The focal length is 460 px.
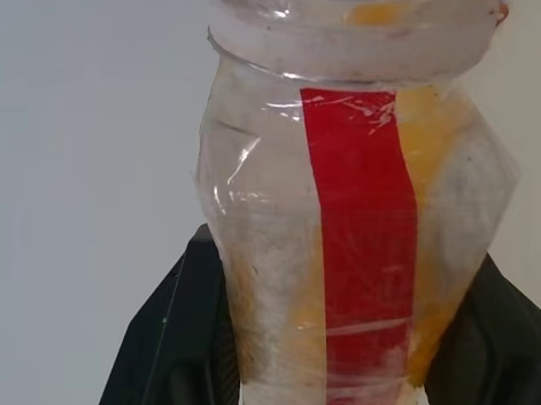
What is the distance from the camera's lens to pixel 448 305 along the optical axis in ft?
0.21

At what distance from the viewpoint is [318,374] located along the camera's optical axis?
0.07m

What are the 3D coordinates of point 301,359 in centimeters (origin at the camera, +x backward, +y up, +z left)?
(-6.8, -2.4, -0.5)

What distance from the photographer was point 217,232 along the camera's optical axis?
0.218 feet

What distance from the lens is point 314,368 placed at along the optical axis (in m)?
0.07

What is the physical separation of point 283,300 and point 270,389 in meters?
0.02

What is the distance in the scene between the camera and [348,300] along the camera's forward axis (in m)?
0.06

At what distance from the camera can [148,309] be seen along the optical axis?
0.223 feet

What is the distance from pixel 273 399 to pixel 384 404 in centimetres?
1.8

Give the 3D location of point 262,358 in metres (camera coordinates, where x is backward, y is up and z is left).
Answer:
(-0.072, -0.024, 0.001)

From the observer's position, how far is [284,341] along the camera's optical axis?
0.07m

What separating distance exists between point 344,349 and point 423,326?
0.01 m

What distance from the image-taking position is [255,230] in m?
0.06

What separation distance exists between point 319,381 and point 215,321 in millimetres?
20

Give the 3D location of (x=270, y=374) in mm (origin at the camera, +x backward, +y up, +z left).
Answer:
(-73, -28, 0)

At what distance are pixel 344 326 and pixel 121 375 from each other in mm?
30

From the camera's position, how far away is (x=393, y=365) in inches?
2.66
